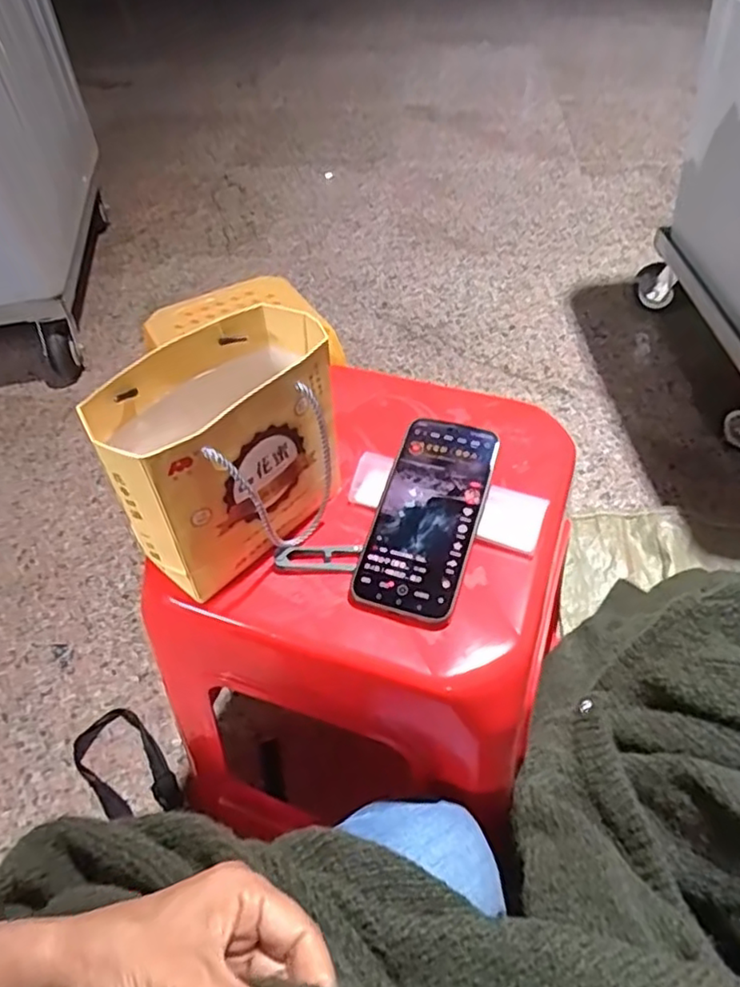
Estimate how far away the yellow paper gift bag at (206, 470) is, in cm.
46.4
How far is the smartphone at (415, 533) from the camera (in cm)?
48.4
